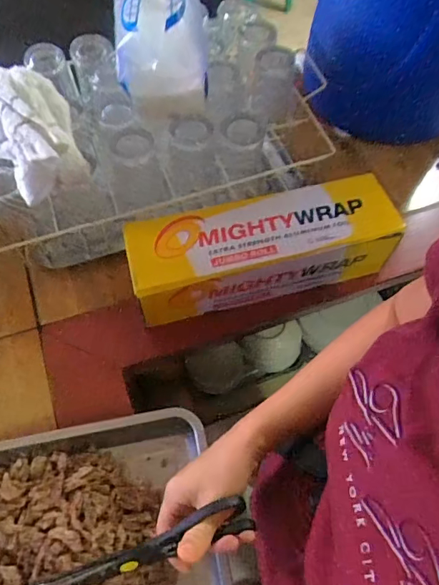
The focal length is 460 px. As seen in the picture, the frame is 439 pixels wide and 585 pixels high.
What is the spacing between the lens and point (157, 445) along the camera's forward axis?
1.890 ft

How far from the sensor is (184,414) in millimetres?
557

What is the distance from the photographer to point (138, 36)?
0.587 meters

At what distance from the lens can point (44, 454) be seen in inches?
21.82

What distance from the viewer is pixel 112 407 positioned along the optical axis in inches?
24.23

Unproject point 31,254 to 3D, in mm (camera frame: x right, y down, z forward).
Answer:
(-273, -55, 667)

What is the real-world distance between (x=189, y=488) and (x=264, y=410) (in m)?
0.101

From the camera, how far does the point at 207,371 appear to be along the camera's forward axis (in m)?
1.233

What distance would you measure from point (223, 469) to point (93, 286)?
1.157ft

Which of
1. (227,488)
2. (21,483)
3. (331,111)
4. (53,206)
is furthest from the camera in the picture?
(331,111)

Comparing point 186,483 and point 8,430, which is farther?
point 8,430

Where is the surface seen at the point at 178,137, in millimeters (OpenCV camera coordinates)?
(-54, -203, 606)

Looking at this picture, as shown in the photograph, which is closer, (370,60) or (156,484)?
(156,484)

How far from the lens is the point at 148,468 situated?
1.871 feet

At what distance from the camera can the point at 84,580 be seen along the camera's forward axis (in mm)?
407

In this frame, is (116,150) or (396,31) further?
(396,31)

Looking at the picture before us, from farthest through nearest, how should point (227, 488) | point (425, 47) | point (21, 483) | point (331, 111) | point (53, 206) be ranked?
point (331, 111), point (425, 47), point (53, 206), point (21, 483), point (227, 488)

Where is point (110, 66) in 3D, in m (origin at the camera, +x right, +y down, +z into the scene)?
(-0.164, -0.339, 0.692)

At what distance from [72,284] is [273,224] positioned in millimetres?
303

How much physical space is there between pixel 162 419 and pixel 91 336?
0.574 ft

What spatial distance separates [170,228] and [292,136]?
0.988ft

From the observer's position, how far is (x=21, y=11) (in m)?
1.266

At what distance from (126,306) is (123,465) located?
22.0 cm
